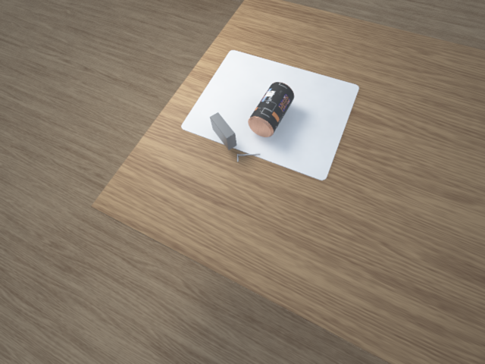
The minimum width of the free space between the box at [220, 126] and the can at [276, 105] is 4.5 centimetres.
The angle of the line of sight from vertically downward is 25°.
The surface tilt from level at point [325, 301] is 0°.
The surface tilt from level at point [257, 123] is 89°.
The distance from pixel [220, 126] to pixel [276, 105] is 13.2 centimetres.
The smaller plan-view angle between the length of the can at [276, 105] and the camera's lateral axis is 61°.
